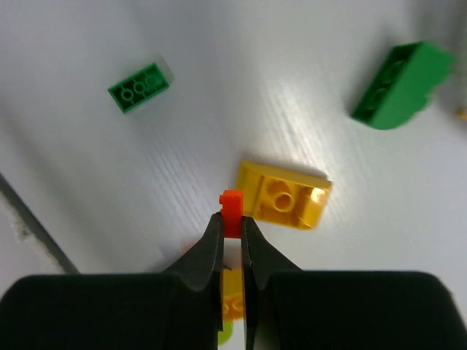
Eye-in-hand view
Is the small green brick at (147, 83) or the small red-orange plastic brick at (230, 200) bigger in real life?
the small green brick

Tell me whether the small red-orange plastic brick at (230, 200) is left or right of the small green brick at (147, 83) in the image.
right

Down or up: in the picture, where is the small red-orange plastic brick at (230, 200) compared with the small green brick at (147, 83)?
down

